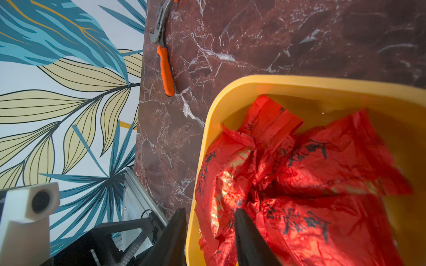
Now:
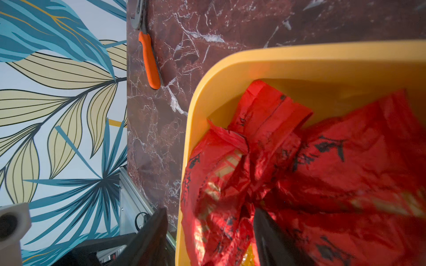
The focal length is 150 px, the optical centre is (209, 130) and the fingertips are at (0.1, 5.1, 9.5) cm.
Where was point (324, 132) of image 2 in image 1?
[312, 137]
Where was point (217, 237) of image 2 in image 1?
[228, 215]
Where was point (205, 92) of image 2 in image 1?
[221, 102]
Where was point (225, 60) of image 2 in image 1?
[239, 80]
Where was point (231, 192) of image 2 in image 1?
[241, 180]
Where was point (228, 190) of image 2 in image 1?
[239, 178]
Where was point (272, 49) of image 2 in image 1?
[275, 76]
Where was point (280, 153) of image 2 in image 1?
[279, 151]
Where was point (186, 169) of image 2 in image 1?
[202, 163]
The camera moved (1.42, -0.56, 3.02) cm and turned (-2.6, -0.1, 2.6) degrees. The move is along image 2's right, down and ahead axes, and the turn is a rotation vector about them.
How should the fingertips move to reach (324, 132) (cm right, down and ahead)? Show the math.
Match in image 1: (312, 137)
Lens distortion: small, but non-square pixels can throw off triangulation
Depth ≈ 9.0 cm
Right of the camera = (x − centre x) × depth ÷ focal length = (324 − 209) × 9.0 ÷ 150 = 6.9 cm
Down from the camera = (y − centre y) × depth ÷ focal length = (132 − 130) × 9.0 ÷ 150 = 0.1 cm
From the fingertips = (right, down, depth) − fingertips = (6.9, 0.1, 9.0) − (0.1, 5.1, 9.5) = (6.8, -5.0, -0.5) cm
Between the fingers? no
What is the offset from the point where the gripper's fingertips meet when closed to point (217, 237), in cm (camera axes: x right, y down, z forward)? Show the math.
Match in image 1: (228, 215)
Lens distortion: small
With the camera's turn undone = (228, 215) rotated by (2.6, 0.1, -2.6) degrees = (231, 205)
Disparity in y = 205 − 237 = -32 px
Pixels from centre = 205 − 130 = 75 px
Depth = (focal length × move down − pixels from centre × move ahead) ÷ disparity = (150 × (-0.56) − 75 × 3.02) ÷ (-32) = (-84 − 226.5) ÷ (-32) = -310.5 ÷ (-32) = 9.7 cm
Right of the camera ≈ 0.5 cm
Down from the camera ≈ 6.4 cm
From the fingertips = (right, down, depth) − fingertips = (0.5, 6.4, 9.7) − (0.1, 5.1, 9.5) = (0.4, 1.3, 0.2) cm
Between the fingers? maybe
